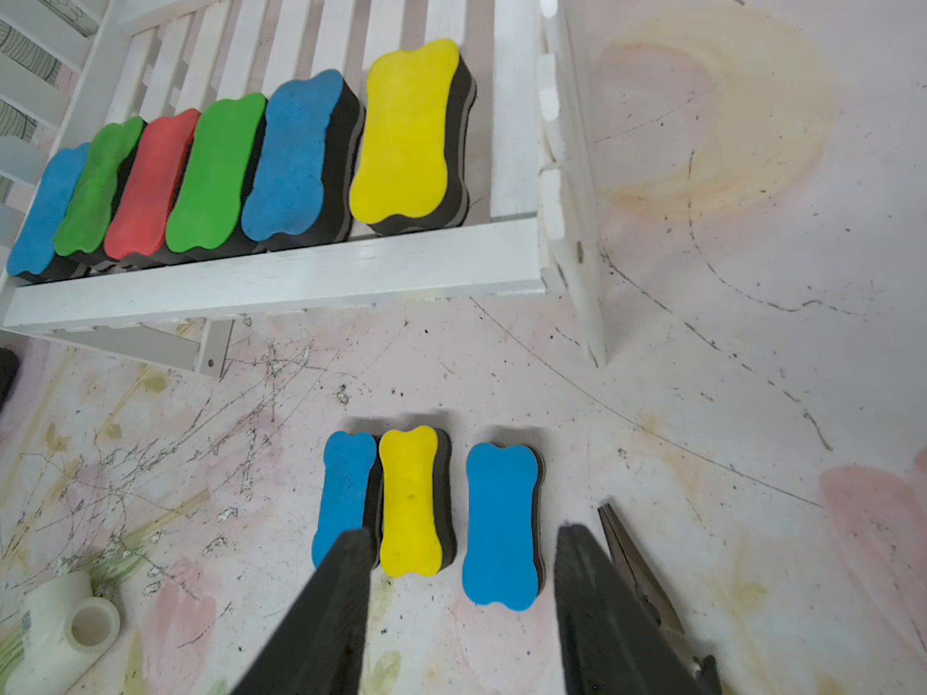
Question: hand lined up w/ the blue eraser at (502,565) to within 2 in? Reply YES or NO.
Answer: NO

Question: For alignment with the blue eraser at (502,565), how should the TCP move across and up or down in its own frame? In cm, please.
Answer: right by 2.1 cm; down by 13.1 cm

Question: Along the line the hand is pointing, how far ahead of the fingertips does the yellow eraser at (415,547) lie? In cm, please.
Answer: 10.1 cm

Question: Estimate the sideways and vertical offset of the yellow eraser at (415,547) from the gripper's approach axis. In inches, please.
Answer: left by 0.9 in; down by 5.4 in

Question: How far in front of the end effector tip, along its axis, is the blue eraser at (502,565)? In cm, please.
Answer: 8.7 cm

